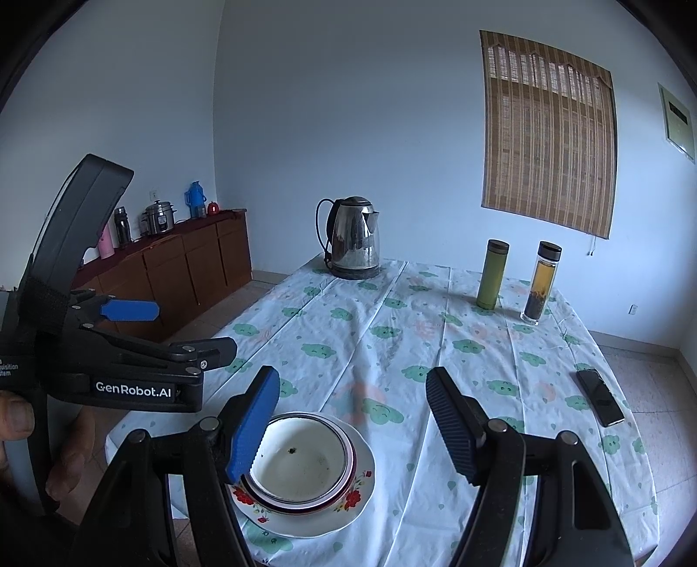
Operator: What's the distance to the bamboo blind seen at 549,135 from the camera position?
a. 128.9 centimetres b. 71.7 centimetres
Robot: a
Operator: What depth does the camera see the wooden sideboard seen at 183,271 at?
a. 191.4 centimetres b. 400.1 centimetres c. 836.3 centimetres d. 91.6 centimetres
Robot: a
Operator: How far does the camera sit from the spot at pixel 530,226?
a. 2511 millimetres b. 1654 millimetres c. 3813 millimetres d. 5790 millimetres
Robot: b
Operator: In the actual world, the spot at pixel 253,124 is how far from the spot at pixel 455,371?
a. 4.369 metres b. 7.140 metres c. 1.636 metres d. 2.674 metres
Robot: d
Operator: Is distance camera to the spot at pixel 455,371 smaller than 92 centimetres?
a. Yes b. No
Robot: a
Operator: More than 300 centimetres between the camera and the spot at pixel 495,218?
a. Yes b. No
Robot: b
